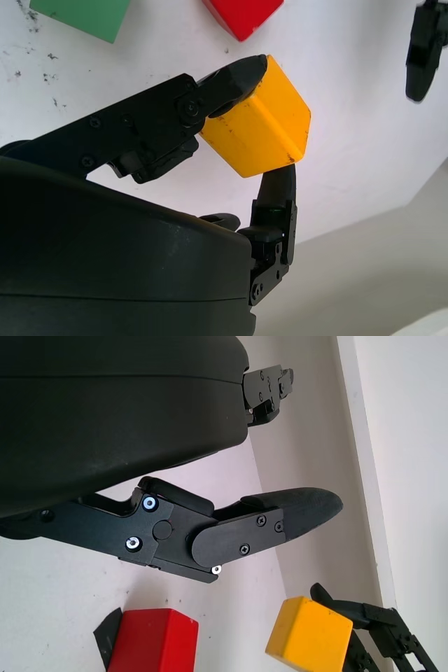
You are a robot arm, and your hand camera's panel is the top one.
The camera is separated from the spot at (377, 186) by 66.2 centimetres.
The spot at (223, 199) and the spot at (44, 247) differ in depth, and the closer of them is the spot at (44, 247).
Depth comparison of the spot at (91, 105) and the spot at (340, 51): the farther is the spot at (340, 51).
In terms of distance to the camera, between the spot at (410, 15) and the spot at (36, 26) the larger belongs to the spot at (410, 15).
